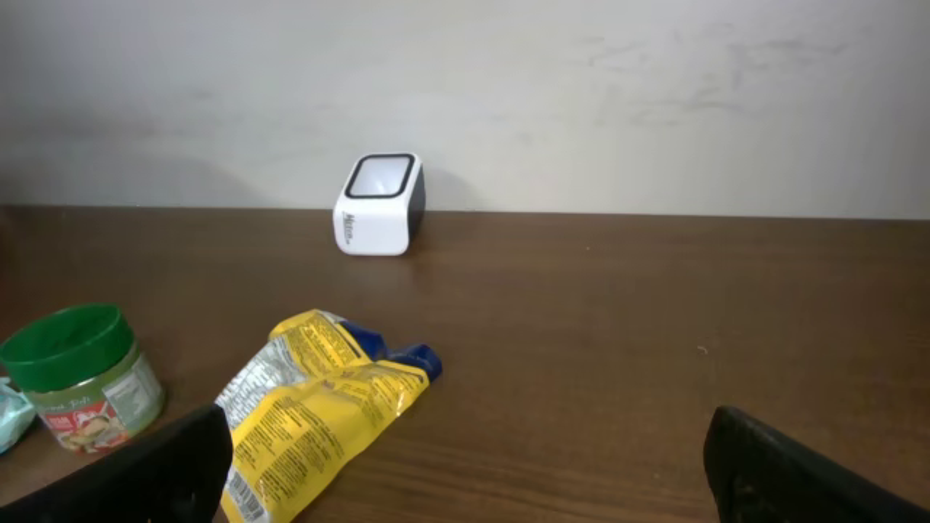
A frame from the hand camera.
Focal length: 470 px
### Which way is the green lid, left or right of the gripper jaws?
left

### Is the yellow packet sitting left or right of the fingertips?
left

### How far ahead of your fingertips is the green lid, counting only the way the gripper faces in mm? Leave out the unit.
164

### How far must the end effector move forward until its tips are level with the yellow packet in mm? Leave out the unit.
160

